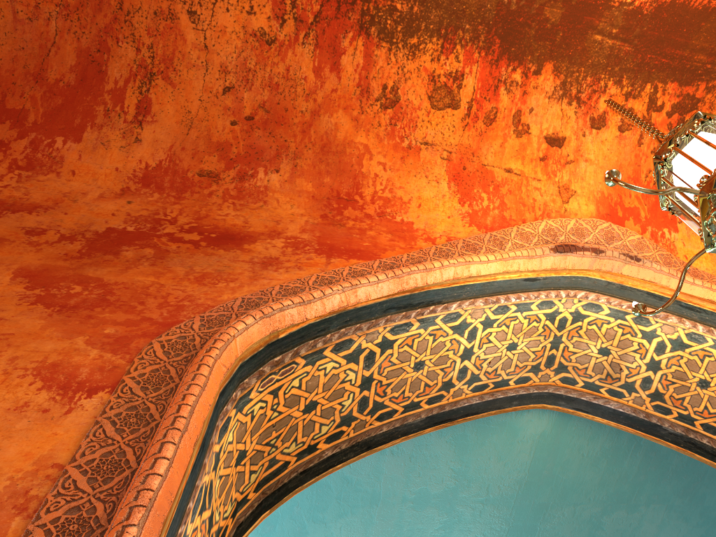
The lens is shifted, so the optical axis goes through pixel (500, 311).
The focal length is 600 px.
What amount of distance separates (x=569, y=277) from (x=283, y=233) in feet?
5.62

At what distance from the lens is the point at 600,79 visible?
4029 mm

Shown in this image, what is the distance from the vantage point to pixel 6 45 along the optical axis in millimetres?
3268

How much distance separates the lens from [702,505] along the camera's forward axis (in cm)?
528

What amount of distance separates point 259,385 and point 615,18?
3.03 meters

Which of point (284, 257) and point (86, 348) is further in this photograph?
point (284, 257)

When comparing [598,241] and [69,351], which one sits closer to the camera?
[69,351]

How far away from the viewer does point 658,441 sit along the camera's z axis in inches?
167

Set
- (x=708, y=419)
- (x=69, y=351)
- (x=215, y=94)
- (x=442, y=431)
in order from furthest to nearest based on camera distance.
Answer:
(x=442, y=431), (x=708, y=419), (x=215, y=94), (x=69, y=351)

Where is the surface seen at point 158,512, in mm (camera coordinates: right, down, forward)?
(-897, 532, 1572)

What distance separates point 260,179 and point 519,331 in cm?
180

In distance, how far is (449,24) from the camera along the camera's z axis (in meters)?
3.70

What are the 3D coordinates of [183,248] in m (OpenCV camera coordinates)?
(-1.54, -0.30, 2.87)

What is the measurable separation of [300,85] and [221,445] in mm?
2337

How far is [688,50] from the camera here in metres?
3.98

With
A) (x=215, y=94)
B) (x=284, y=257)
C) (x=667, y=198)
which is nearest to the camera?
(x=667, y=198)

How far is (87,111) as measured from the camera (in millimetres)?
3313

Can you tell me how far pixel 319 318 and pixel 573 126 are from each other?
7.53ft

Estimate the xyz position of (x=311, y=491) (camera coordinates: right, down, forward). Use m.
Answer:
(-1.39, 1.34, 4.43)

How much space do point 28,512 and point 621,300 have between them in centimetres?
311

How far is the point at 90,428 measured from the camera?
180 cm

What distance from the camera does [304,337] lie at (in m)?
2.68

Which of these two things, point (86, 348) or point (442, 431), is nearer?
point (86, 348)
